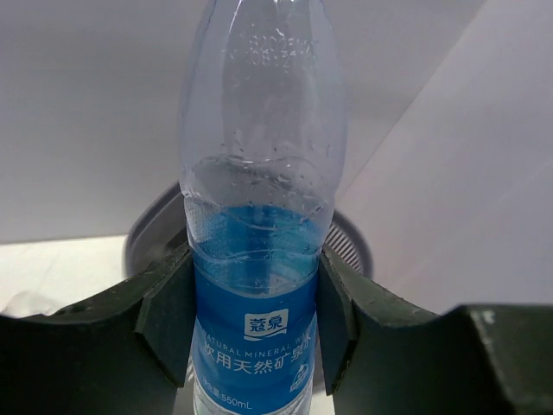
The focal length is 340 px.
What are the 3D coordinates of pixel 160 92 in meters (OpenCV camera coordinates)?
(-0.146, -0.158, 0.449)

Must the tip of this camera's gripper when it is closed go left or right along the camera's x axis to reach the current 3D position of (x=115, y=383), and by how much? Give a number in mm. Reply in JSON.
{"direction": "left", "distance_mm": 26}

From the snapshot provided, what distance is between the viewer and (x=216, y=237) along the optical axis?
11.6 centimetres

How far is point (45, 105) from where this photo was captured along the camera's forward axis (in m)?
0.405

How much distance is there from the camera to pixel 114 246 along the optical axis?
621mm

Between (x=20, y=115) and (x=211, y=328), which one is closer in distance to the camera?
(x=211, y=328)

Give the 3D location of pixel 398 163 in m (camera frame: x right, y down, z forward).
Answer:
(0.255, -0.093, 0.670)

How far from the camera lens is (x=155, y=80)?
0.434 metres

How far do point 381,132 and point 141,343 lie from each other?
0.693 m

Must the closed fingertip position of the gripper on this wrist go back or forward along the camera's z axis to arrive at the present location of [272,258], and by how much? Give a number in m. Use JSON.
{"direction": "back", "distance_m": 0.037}

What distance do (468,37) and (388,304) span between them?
2.081 ft

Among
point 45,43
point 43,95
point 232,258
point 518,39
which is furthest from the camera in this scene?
point 518,39

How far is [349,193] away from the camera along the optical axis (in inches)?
31.07

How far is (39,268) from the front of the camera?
0.545 metres

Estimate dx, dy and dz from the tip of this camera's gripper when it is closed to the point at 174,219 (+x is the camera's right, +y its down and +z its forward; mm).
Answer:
(-112, -7, 266)

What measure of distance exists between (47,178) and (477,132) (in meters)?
0.660

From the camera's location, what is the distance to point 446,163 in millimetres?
587

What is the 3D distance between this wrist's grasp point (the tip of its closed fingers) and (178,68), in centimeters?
36.5

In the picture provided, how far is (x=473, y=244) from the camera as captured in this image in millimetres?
553

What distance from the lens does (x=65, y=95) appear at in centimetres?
40.5

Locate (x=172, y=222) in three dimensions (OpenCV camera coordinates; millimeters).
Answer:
(-119, 14, 414)

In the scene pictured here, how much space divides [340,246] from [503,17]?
431 mm

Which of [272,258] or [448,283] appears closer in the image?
[272,258]

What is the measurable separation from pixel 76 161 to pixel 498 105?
0.632 metres

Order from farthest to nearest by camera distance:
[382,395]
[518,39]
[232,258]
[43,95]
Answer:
[518,39]
[43,95]
[232,258]
[382,395]

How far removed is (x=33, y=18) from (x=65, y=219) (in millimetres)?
315

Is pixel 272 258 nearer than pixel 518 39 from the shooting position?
Yes
